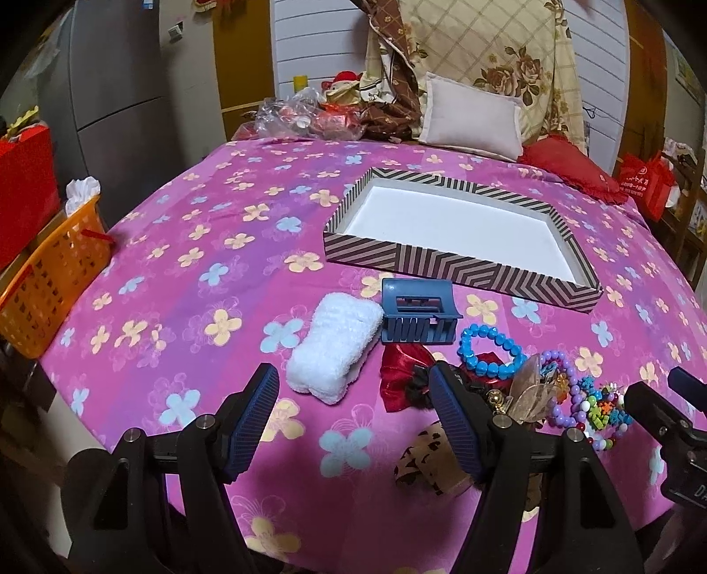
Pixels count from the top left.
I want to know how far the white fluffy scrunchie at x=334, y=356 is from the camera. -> Roughly 17.3 centimetres.
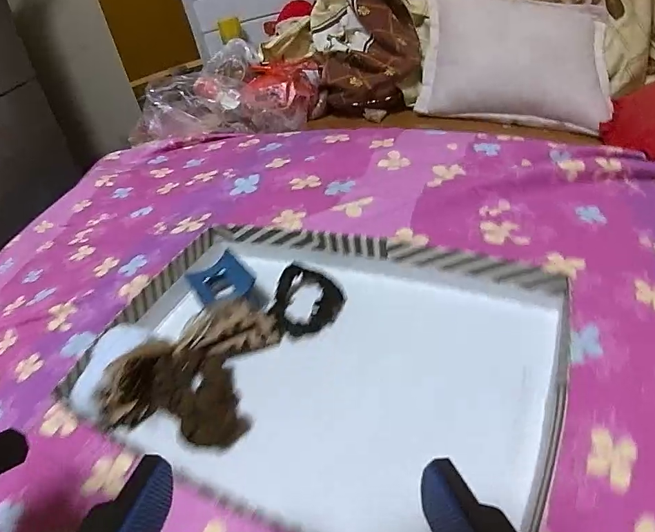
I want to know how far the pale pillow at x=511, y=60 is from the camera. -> Roughly 72.7 centimetres.
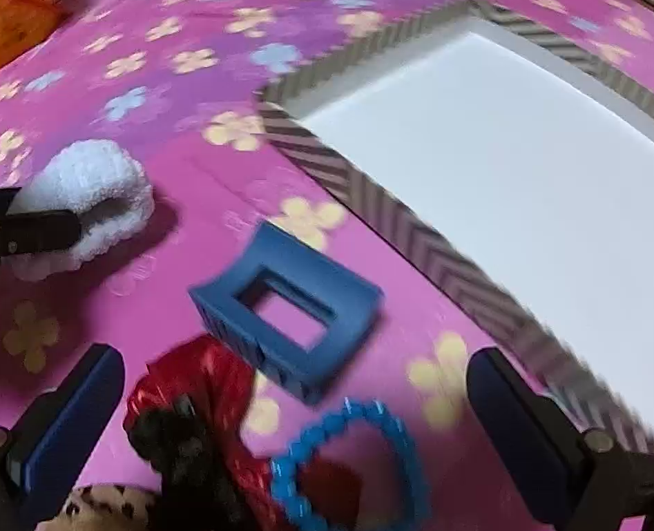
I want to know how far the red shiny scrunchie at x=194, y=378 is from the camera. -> Roughly 16.5 centimetres.
